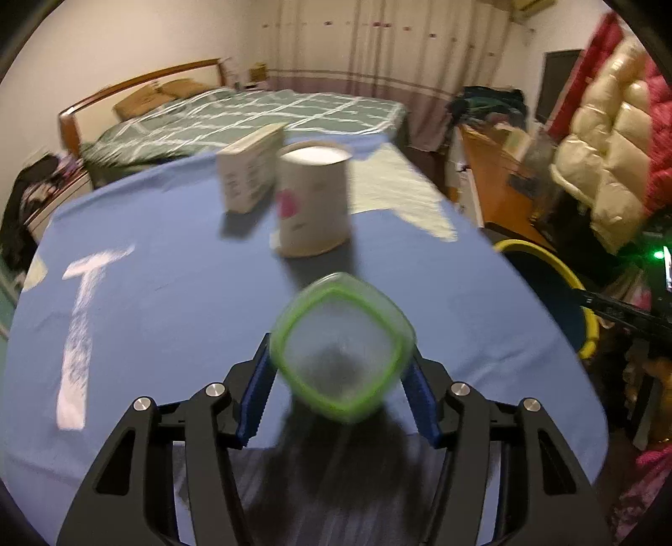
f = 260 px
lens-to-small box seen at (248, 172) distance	24 cm
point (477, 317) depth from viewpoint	19 cm
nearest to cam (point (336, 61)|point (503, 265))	point (503, 265)
